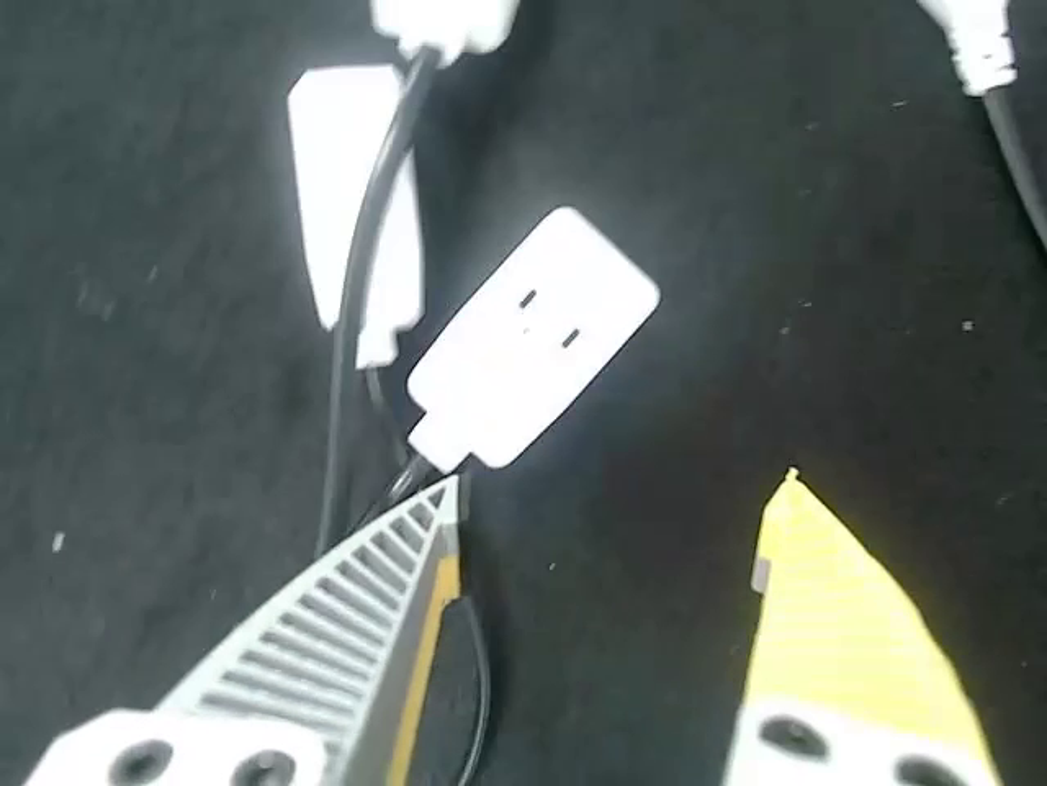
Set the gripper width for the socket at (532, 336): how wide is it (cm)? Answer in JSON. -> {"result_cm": 2.9}
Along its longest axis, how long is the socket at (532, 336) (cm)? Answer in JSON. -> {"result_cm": 5.9}
